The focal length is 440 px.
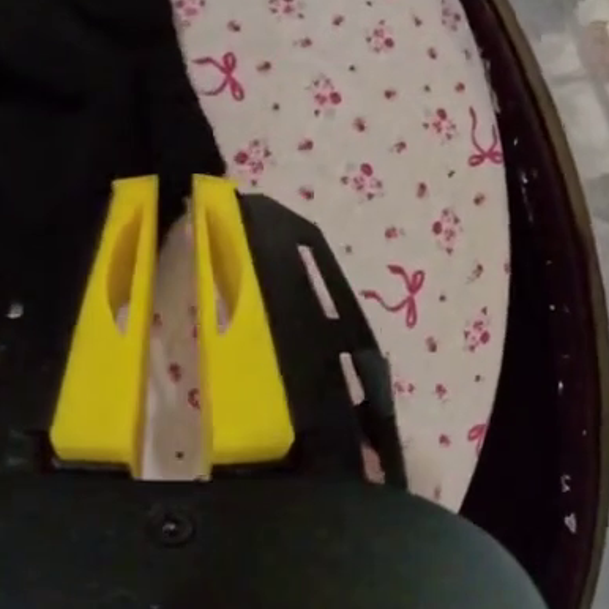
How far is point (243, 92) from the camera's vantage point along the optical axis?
0.17 metres

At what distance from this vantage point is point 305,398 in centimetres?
7.6

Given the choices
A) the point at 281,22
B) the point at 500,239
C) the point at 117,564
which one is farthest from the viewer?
the point at 500,239

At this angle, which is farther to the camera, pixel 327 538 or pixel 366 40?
pixel 366 40

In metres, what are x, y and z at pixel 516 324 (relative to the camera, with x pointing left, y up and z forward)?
(-0.117, -0.015, 0.240)

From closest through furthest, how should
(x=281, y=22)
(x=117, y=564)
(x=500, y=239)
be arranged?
(x=117, y=564) → (x=281, y=22) → (x=500, y=239)

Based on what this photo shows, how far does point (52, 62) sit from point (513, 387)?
0.28 m

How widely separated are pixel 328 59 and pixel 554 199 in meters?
0.14

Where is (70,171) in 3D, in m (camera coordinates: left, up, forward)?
(0.087, 0.048, 0.144)

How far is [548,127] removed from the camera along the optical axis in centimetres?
20.2

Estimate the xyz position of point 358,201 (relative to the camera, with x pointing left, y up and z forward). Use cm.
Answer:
(-2.4, 4.3, 18.9)

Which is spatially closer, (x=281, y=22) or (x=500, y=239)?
(x=281, y=22)

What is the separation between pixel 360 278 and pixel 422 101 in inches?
3.57

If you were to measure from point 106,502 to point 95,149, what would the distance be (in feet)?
0.45

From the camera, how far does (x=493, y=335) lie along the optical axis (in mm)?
211

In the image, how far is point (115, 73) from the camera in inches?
5.76

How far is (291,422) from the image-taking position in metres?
0.07

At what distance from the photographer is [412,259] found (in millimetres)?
197

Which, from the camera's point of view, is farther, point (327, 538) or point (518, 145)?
point (518, 145)

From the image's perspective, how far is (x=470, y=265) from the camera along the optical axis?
0.21 meters

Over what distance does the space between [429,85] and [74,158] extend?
0.17 meters

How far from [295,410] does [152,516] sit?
1.14 inches

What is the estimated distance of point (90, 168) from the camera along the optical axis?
0.15 m
